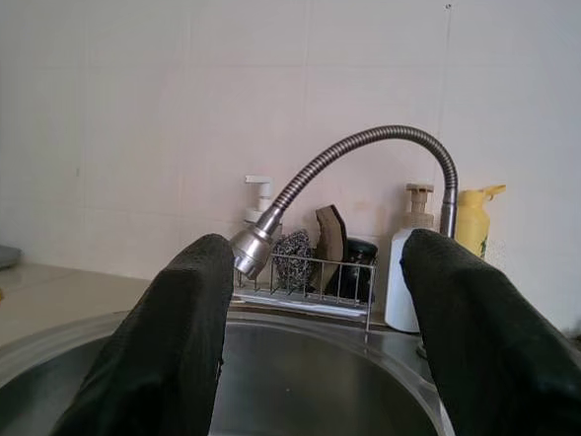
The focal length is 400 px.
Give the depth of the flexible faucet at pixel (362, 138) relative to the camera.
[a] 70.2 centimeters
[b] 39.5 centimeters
b
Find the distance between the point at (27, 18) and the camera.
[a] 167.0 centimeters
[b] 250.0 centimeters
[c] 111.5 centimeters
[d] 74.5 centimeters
d
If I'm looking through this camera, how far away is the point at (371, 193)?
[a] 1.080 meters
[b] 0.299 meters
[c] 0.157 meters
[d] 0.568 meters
d
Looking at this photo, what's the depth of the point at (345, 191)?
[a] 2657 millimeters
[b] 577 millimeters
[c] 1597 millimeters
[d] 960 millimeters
b
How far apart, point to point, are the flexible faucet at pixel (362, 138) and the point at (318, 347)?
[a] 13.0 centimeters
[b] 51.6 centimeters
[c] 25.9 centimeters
c
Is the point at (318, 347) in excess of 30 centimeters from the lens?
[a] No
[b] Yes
b
